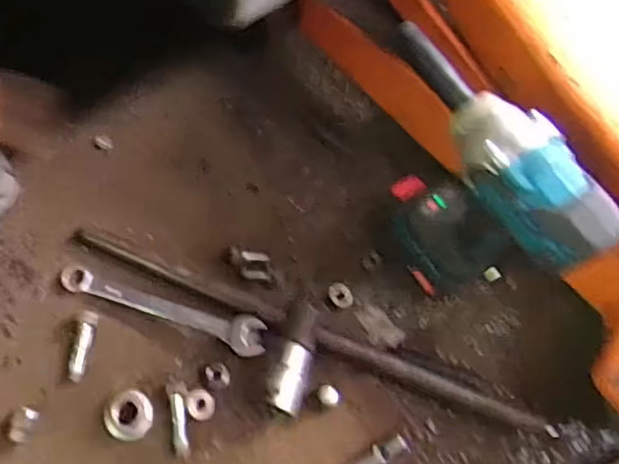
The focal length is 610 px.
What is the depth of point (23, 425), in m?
0.534
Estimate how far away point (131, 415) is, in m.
0.543
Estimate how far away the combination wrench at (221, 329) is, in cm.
58.8
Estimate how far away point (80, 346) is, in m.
0.569
